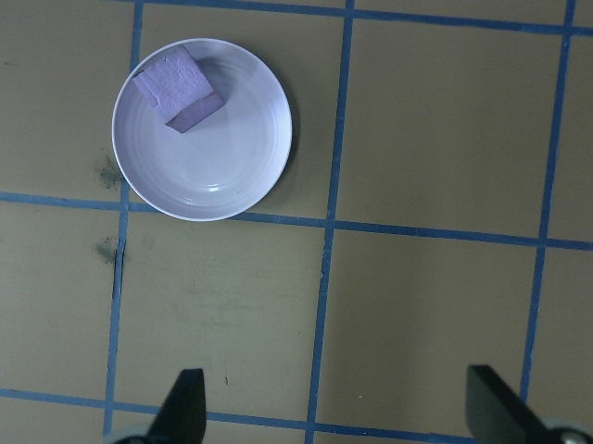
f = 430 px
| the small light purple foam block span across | 6 centimetres |
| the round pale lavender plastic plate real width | 20 centimetres |
